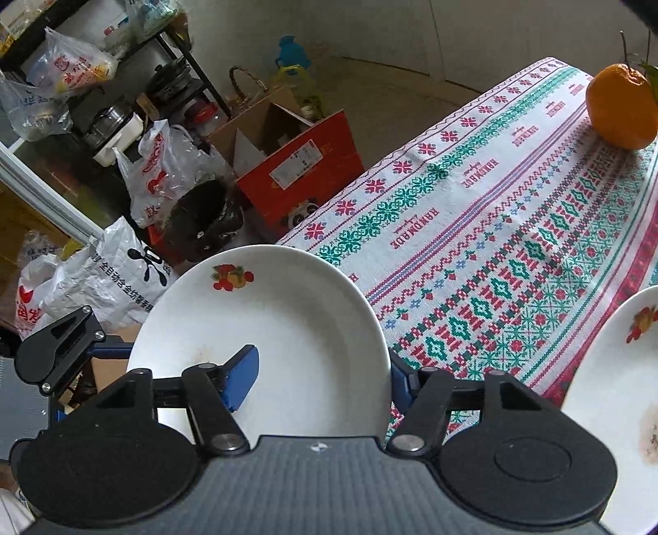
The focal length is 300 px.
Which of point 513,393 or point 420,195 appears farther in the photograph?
point 420,195

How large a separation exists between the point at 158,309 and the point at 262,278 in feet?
0.242

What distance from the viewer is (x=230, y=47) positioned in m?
1.139

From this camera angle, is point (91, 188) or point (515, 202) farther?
point (91, 188)

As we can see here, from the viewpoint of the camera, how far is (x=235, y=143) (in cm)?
86.1

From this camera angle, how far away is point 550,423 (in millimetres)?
52

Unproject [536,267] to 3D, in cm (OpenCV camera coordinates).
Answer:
(13.3, -0.9, 15.3)

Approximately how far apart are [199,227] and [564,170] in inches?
37.28

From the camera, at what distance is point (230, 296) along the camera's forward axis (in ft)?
0.599

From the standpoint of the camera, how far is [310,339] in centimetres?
16.0

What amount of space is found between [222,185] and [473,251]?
2.573 ft

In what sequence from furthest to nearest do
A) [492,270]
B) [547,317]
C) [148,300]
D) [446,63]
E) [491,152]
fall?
[446,63]
[148,300]
[491,152]
[492,270]
[547,317]

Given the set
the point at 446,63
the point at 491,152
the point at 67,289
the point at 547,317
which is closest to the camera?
the point at 547,317

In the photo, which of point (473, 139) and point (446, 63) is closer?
point (473, 139)

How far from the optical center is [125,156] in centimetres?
92.1

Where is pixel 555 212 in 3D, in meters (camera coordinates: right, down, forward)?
(0.163, -0.048, 0.160)

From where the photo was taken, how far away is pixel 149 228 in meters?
1.050

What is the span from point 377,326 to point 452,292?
0.222 ft

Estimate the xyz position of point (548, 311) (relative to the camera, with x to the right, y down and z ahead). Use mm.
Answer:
(133, 16, 140)

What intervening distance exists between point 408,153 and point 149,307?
28.54 inches

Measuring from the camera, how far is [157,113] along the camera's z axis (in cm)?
101.1

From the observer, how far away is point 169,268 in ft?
2.584

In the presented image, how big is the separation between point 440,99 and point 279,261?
4.255ft
